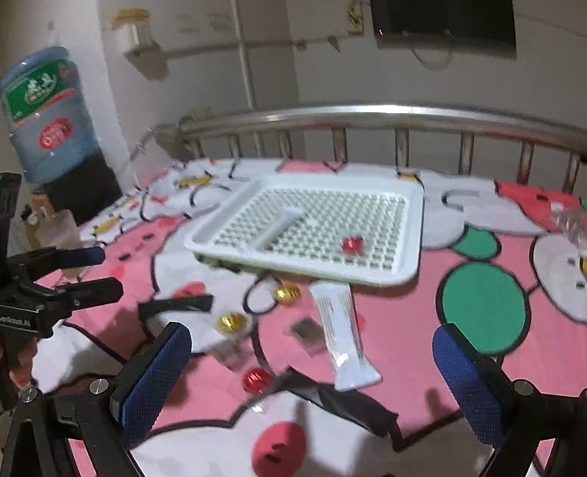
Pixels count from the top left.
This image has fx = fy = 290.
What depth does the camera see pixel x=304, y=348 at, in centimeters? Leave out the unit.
27.1
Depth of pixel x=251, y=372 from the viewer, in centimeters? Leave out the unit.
23.5
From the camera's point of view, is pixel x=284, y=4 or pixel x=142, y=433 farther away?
pixel x=284, y=4
